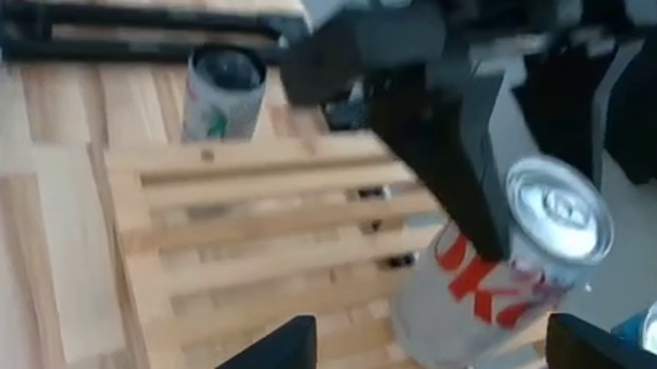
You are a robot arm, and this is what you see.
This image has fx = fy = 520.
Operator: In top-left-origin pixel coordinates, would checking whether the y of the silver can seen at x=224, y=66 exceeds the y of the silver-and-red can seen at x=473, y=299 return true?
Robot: No
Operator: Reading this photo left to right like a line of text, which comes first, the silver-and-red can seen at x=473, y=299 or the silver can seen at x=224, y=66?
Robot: The silver can
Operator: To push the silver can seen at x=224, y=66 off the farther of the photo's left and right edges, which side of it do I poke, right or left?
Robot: Left
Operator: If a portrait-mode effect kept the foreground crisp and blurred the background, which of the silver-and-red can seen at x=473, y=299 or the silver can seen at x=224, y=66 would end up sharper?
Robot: The silver-and-red can
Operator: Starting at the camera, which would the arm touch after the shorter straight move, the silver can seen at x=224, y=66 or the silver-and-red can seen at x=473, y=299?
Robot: The silver-and-red can
